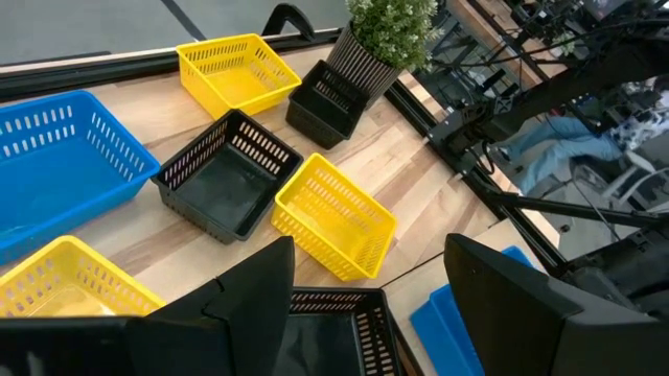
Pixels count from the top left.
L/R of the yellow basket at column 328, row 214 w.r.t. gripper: left
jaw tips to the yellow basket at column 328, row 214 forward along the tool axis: 356mm
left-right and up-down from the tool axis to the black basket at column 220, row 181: left 160mm; down 79mm
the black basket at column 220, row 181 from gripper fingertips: 358mm
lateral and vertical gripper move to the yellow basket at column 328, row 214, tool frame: left 25mm; down 145mm
